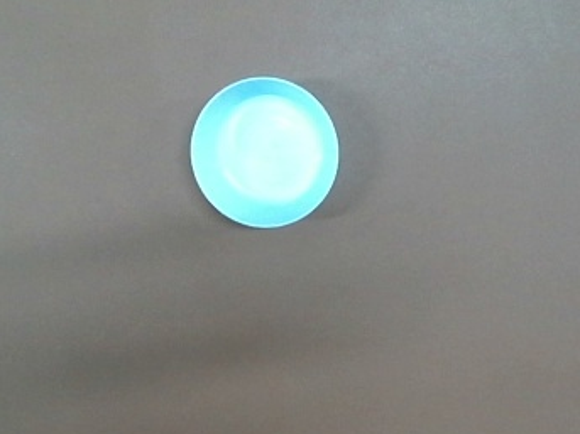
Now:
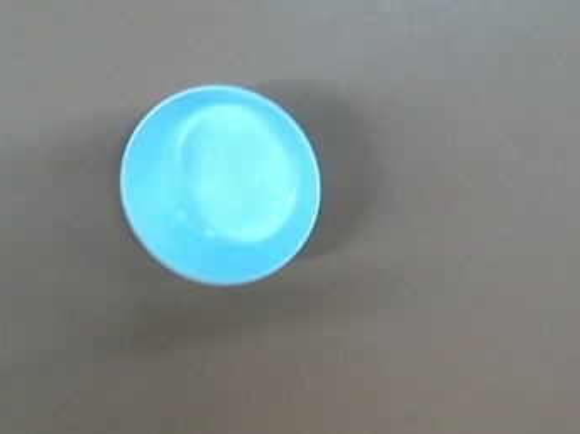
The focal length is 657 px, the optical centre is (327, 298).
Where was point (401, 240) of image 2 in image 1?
[398, 206]
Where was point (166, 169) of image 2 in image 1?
[221, 143]
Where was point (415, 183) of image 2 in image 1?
[410, 161]
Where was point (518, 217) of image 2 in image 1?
[488, 190]
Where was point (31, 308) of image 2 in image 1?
[105, 251]
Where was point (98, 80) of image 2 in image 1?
[175, 74]
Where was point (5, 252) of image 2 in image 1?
[90, 205]
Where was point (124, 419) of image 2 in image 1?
[171, 348]
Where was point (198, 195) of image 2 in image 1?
[244, 164]
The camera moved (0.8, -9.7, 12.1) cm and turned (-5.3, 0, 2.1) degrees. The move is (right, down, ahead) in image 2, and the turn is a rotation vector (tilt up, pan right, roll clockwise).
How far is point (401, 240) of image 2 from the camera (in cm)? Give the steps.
Match in image 1: (398, 206)
Lens distortion: small
Corrected for the turn = (398, 206) rotated by (5.3, 0, -2.1) degrees = (395, 140)
Parallax in y = 140 - 240 = -100 px
Pixels from centre = 140 - 298 = -158 px
Depth = (focal length * move down - pixels from centre * move ahead) / parallax = (657 * (-9.7) - (-158) * 12.1) / (-100) = (-6372.9 - (-1911.8)) / (-100) = -4461.1 / (-100) = 44.6 cm
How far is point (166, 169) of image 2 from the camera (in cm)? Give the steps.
Match in image 1: (221, 143)
Lens distortion: small
Corrected for the turn = (221, 143) rotated by (5.3, 0, -2.1) degrees = (211, 81)
Parallax in y = 81 - 169 = -88 px
Pixels from centre = 81 - 298 = -217 px
Depth = (focal length * move down - pixels from centre * move ahead) / parallax = (657 * (-9.7) - (-217) * 12.1) / (-88) = (-6372.9 - (-2625.7)) / (-88) = -3747.2 / (-88) = 42.6 cm
